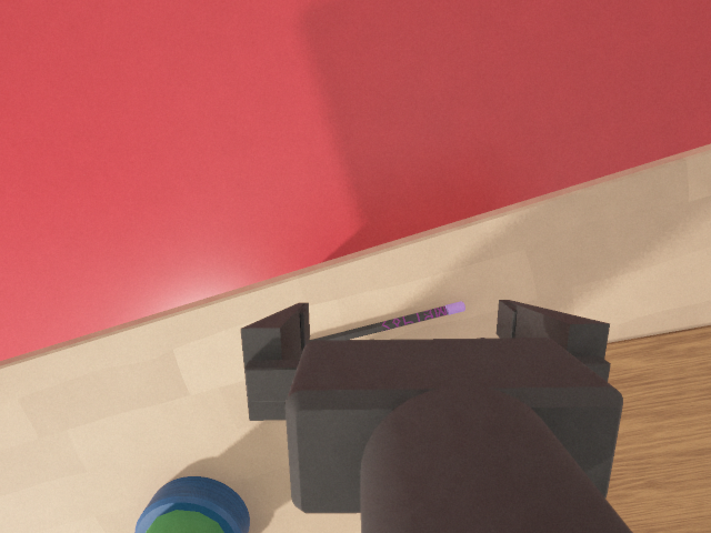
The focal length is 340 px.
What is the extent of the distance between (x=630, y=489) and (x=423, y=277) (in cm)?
26.1

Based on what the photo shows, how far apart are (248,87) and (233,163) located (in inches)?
7.37

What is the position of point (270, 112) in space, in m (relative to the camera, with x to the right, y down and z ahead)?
(-0.212, -0.383, 0.848)

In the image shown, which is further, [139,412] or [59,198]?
[59,198]

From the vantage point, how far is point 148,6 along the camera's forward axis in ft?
2.62

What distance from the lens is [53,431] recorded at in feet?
0.93

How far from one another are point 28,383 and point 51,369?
2.5 cm

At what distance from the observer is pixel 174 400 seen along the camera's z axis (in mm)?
277

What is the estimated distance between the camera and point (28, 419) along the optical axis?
0.28m

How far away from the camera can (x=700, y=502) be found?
0.29 m

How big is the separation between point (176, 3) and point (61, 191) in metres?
0.55

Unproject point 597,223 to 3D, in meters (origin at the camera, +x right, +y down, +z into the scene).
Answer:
(0.173, -0.031, 0.244)

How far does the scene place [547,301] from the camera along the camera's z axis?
10.11 inches

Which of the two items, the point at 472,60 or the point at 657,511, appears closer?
the point at 657,511

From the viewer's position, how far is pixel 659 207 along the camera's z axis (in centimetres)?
24.1

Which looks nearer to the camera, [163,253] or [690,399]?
[690,399]

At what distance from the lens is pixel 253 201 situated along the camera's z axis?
2.935 ft

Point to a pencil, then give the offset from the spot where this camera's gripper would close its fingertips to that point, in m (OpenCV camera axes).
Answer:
(396, 322), offset (0.008, 0.017, 0.092)
